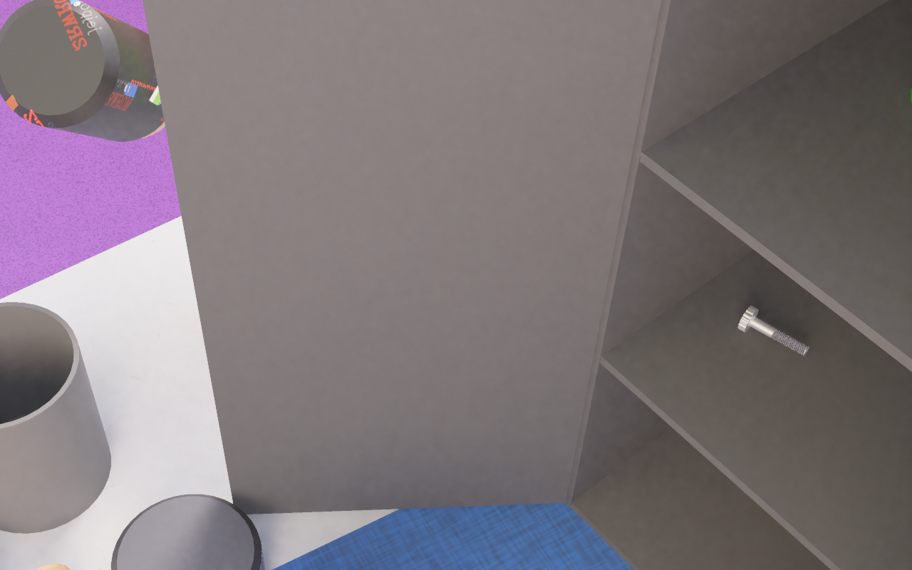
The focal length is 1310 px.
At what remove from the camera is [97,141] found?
7.315ft

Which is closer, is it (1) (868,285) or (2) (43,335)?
(1) (868,285)

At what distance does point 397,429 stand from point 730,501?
22.3 centimetres

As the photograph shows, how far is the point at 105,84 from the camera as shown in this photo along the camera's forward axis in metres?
0.673

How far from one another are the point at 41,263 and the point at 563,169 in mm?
1618

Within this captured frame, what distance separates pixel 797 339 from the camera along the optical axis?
2.314ft

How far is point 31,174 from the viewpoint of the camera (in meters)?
2.172

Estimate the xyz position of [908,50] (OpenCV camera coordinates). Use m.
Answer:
(0.219, -0.114, 0.633)

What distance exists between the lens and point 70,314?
0.896 metres

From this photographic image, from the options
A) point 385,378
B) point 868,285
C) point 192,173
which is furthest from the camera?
point 385,378

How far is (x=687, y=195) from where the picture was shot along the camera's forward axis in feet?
1.866

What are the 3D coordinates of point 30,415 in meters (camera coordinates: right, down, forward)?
(-0.231, 0.071, 0.710)

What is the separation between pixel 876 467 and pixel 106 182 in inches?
68.03

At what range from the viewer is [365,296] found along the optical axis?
646 mm

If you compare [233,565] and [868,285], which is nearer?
[868,285]

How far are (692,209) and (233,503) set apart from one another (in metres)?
0.331

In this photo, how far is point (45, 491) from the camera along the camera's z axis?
0.760 meters
